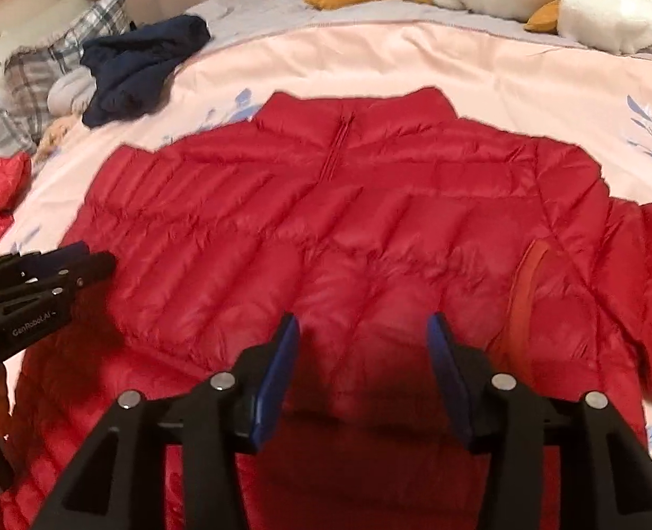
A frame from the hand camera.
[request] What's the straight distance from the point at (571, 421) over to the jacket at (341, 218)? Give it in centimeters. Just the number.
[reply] 14.5
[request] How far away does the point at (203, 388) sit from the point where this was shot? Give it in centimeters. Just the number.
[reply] 7.7
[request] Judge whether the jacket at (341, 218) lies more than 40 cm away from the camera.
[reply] no
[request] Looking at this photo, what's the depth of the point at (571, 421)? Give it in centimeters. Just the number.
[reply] 5.9
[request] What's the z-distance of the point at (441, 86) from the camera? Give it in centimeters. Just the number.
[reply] 33.1
